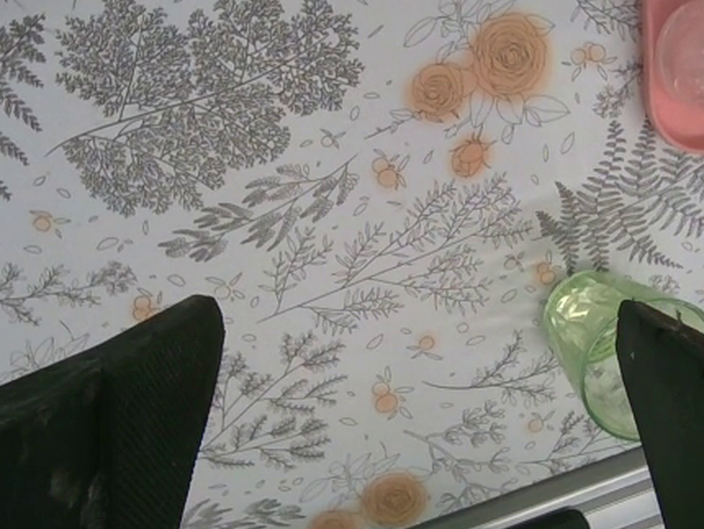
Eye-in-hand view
Operator: Depth order question: does the surface at column 79, row 438 come after the surface at column 162, row 67 going away from the camera? (Y/N)
Robot: N
Operator: Need depth of the surface at column 660, row 261 from the camera. A rough figure will do. Say it as you would aloud.
Robot: thirty-six centimetres
Operator: Camera distance of the surface at column 536, row 398? A rough figure will do. Say it as you would aloud.
Robot: thirty-eight centimetres
Operator: Please compute the straight-line distance between the surface at column 79, row 438 and the surface at column 539, row 172. A rough figure will do. Say it as you would aloud.
Robot: thirty centimetres
Operator: Looking at this photo, what's the depth of the surface at column 503, row 169? A rough figure will do. Say it as you would aloud.
Robot: thirty-four centimetres
